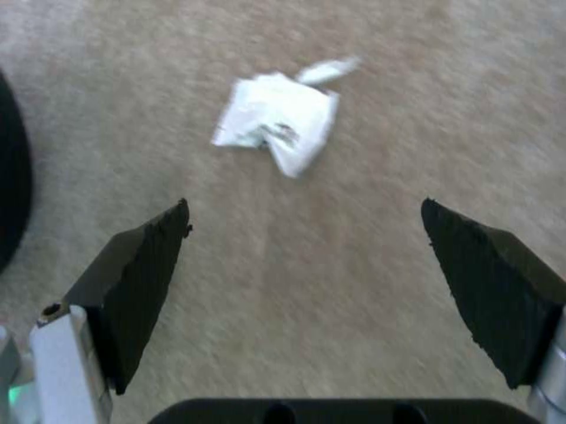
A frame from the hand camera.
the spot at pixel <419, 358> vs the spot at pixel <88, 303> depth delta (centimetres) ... 10.2
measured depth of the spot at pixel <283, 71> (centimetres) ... 20.4
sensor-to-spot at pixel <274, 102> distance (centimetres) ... 19.2
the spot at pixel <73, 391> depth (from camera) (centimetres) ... 5.8
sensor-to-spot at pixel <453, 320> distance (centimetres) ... 17.4
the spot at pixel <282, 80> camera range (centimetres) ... 20.1
